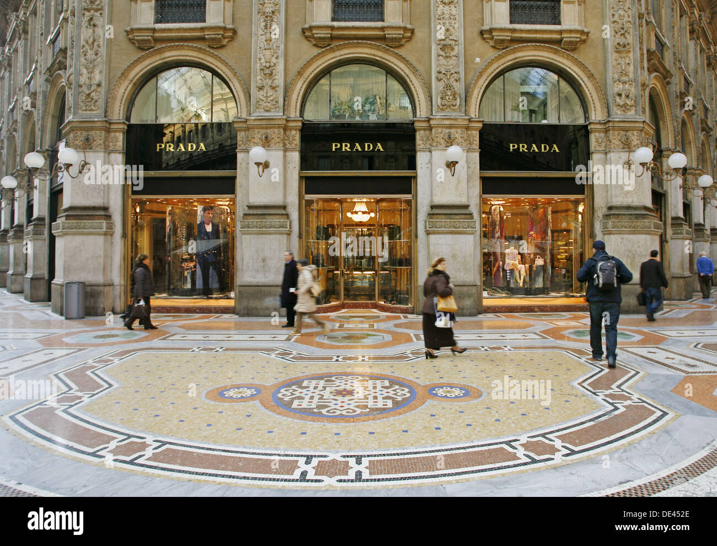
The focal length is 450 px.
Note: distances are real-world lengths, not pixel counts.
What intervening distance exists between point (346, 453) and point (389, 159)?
1131 centimetres

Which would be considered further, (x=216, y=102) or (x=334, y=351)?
(x=216, y=102)

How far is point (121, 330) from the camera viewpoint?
10.6 meters

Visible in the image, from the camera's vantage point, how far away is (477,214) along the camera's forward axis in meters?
13.7

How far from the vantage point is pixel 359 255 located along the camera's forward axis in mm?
15266

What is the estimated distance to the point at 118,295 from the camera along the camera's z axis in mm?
13734

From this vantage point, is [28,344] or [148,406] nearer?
[148,406]

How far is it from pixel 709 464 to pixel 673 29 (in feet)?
74.5

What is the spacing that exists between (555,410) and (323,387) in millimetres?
2771

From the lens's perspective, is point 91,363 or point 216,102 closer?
point 91,363

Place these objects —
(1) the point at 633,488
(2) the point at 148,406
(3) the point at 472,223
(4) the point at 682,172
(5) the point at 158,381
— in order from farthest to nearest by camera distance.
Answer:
(4) the point at 682,172 > (3) the point at 472,223 > (5) the point at 158,381 > (2) the point at 148,406 > (1) the point at 633,488

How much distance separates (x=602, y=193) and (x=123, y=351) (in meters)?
13.7

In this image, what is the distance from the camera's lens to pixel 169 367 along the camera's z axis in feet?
22.8

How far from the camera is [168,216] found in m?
14.5

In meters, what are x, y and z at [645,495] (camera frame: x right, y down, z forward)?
(1.96, 1.52, 3.04)

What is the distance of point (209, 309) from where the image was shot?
556 inches

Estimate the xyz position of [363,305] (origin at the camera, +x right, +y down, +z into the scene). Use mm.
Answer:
(160, 1119, 15227)

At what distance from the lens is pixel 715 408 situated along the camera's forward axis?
4906 millimetres

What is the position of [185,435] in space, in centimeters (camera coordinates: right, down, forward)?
(-161, 152, 416)

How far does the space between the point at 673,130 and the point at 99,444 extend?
71.1ft

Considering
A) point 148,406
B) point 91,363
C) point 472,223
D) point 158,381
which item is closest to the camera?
point 148,406

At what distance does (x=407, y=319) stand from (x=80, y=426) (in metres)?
9.37

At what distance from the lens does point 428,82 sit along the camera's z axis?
44.9 feet
